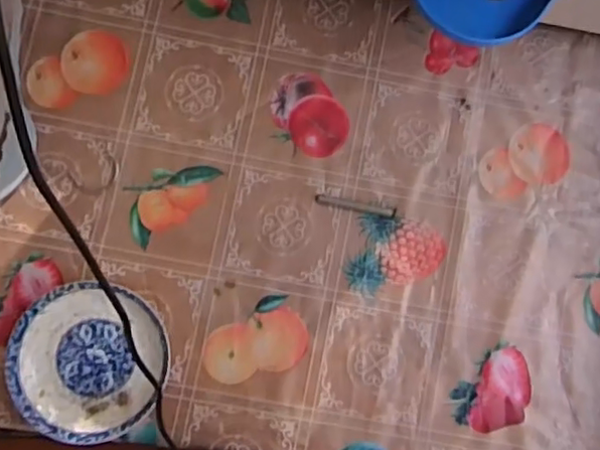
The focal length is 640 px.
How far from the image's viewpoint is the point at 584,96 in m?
0.695

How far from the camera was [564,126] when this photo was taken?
691 mm

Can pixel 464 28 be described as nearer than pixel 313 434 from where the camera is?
Yes

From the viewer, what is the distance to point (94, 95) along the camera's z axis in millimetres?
699

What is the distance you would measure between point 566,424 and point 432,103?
0.373 meters

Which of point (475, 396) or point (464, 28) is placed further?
point (475, 396)

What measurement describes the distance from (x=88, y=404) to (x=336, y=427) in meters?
0.248

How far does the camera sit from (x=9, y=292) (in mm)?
681

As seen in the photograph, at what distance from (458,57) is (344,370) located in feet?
1.203

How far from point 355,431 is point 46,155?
1.418 feet

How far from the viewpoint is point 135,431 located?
0.663 m

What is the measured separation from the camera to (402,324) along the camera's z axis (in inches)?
26.46

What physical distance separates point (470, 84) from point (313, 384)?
36.9 centimetres

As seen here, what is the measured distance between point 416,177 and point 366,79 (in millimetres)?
123

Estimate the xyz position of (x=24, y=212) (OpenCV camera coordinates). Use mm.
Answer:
(-282, -13, 686)

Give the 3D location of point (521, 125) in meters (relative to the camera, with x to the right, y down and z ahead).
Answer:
(0.251, -0.112, 0.694)

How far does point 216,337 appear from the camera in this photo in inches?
26.50

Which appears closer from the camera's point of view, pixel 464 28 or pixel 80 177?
pixel 464 28

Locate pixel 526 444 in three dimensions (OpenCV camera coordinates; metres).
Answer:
(0.239, 0.231, 0.657)

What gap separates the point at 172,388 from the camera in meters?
0.662

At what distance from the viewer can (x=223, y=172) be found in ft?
2.271
